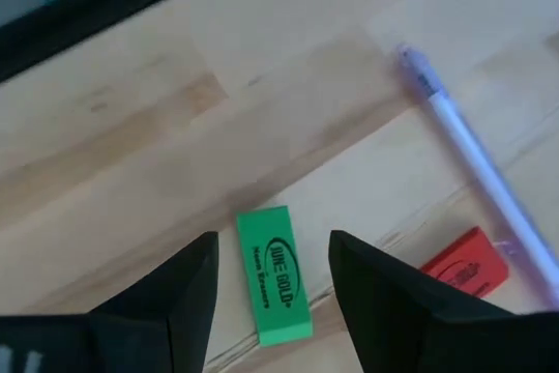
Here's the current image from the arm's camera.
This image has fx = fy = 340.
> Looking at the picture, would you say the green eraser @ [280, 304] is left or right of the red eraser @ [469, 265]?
Left.
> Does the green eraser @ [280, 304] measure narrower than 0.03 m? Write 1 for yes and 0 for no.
1
